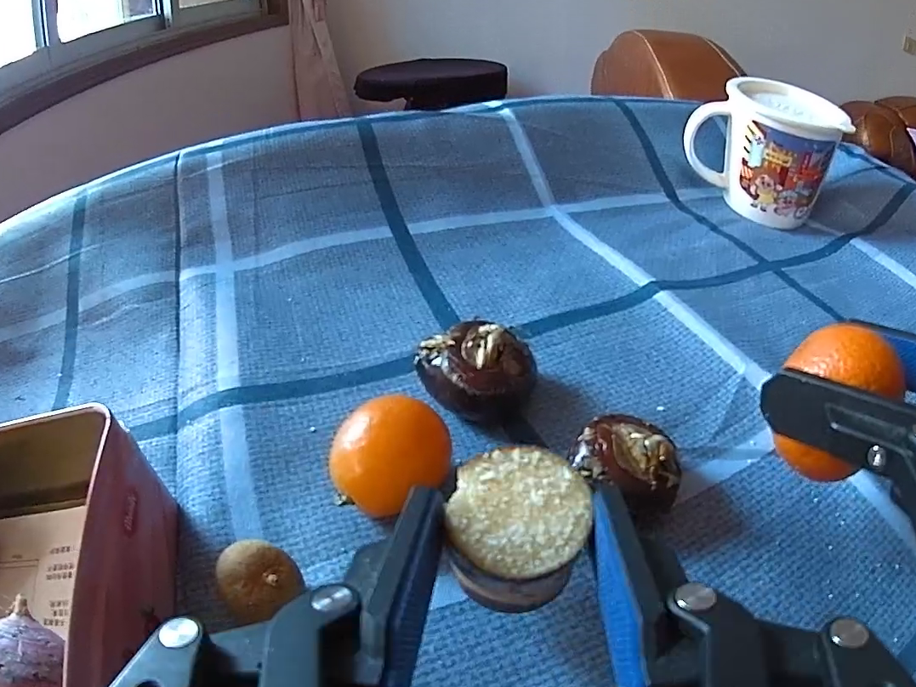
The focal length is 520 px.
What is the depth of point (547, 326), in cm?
24.2
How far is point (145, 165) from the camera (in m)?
0.267
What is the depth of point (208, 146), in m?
0.284
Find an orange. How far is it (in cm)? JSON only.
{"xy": [394, 444], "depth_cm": 15.0}
